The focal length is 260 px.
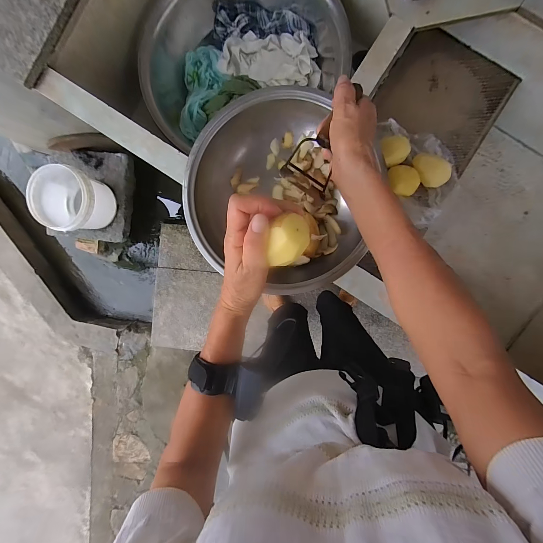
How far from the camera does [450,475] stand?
192 mm

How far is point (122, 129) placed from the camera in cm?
43.8

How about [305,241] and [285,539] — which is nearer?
[285,539]

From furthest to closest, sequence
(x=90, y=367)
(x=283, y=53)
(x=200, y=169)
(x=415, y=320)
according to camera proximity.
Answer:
1. (x=90, y=367)
2. (x=283, y=53)
3. (x=200, y=169)
4. (x=415, y=320)

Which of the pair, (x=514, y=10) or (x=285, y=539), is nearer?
(x=285, y=539)

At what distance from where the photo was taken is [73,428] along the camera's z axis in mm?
1371

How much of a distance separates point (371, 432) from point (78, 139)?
1.434 m

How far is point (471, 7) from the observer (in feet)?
1.257

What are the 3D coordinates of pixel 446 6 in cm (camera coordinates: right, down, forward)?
(25.5, -38.8, 38.7)

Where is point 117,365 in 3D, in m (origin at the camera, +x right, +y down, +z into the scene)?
(-0.776, 0.473, 1.334)

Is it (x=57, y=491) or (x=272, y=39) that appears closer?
(x=272, y=39)

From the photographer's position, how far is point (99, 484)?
1.354 metres

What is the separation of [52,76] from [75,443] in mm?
1686

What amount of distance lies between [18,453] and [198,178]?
2018mm

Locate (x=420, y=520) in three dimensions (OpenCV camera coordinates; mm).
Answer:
(92, 153, 163)

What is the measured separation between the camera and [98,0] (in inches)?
17.61

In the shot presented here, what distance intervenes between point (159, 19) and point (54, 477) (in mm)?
2020

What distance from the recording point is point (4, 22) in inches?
16.25

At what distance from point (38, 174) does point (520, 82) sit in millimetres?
1436

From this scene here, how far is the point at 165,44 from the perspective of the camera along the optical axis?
0.545 meters

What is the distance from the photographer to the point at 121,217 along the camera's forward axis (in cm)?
117.5

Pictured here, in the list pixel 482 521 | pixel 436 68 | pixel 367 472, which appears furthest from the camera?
pixel 436 68

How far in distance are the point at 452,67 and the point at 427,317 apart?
47.6 centimetres
